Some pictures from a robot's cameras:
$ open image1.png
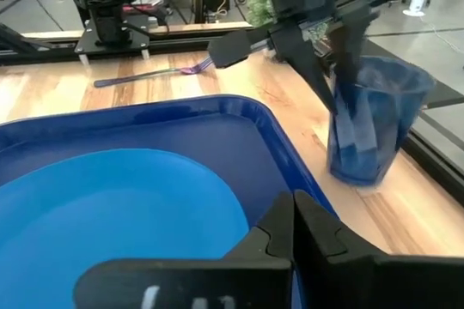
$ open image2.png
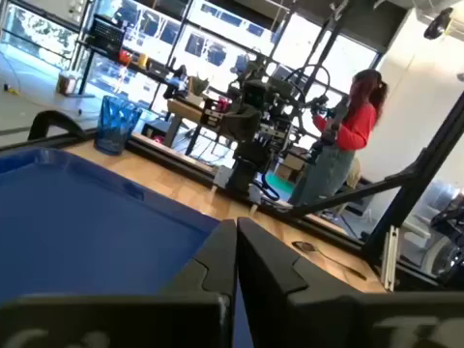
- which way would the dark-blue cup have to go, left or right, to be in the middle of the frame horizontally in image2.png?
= right
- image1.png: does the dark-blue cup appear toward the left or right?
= right
